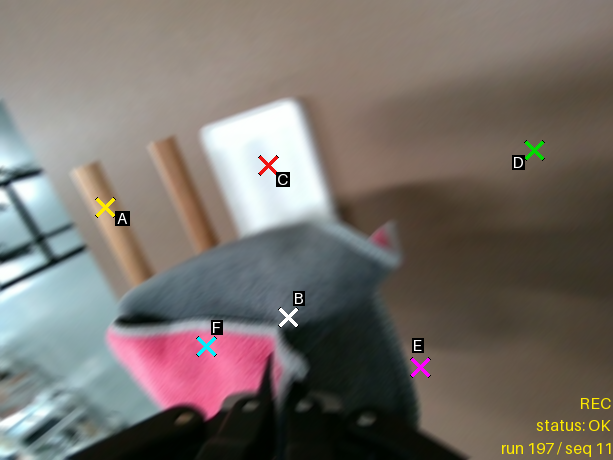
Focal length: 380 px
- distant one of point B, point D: Point D.
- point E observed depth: 31.9 centimetres.
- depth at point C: 30.5 centimetres.
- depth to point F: 16.1 centimetres.
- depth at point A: 22.2 centimetres.
